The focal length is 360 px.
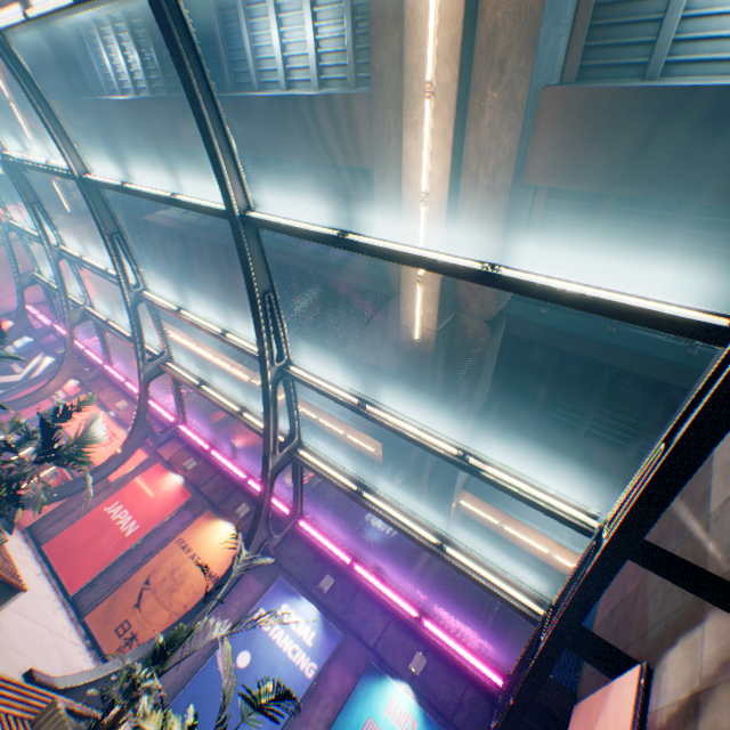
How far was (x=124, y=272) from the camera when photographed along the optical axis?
1189 cm

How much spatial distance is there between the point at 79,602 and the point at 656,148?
19807 millimetres

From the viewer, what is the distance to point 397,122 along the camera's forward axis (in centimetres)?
1029

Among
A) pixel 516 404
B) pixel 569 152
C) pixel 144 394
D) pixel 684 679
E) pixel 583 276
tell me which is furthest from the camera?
pixel 516 404

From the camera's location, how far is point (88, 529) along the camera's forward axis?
1308 cm

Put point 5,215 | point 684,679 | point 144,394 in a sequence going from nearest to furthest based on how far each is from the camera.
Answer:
point 684,679 → point 144,394 → point 5,215

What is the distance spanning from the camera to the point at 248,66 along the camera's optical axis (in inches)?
586

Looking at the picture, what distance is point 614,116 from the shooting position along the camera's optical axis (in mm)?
8125

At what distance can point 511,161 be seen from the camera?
9070 millimetres

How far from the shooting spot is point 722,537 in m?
5.75

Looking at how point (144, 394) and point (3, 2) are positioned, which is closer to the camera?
point (144, 394)

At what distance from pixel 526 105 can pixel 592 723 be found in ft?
37.2

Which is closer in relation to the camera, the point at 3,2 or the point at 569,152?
the point at 569,152

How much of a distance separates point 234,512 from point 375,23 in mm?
15584

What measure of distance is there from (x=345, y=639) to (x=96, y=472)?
34.5 ft

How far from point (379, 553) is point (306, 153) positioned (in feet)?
48.0

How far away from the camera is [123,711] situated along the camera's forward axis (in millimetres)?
5031

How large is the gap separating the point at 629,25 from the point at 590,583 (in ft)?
38.4

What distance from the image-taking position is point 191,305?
28.1 m

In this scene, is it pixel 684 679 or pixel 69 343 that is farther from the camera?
pixel 69 343

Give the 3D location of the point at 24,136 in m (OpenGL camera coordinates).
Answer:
(-31.57, 21.21, -33.84)

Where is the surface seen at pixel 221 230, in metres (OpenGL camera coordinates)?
(-10.00, 9.36, -25.50)

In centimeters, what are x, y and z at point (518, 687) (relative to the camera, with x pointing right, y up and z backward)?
(281, -589, -668)
